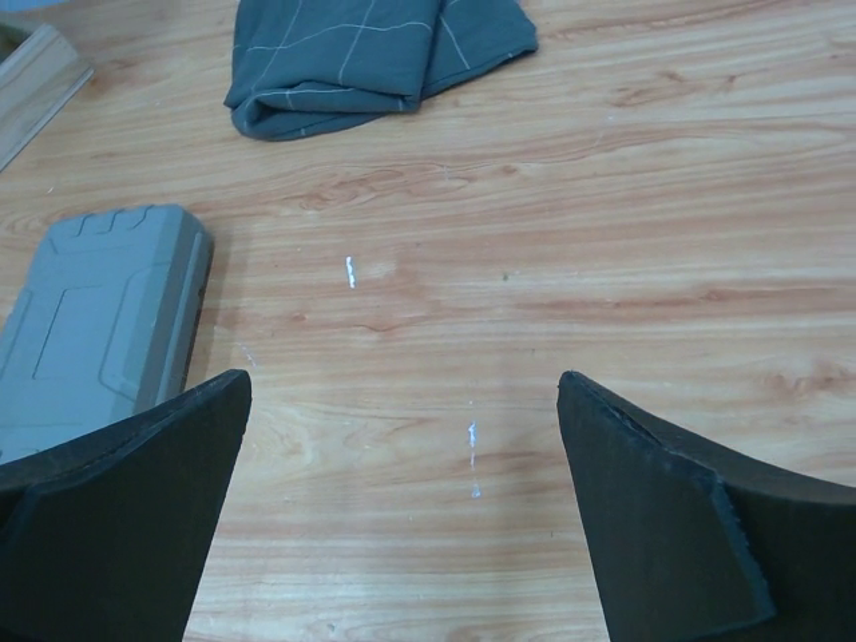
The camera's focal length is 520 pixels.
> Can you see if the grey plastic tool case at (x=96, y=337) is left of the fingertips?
Yes.
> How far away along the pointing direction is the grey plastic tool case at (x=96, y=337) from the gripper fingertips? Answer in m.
Estimated 0.120 meters.
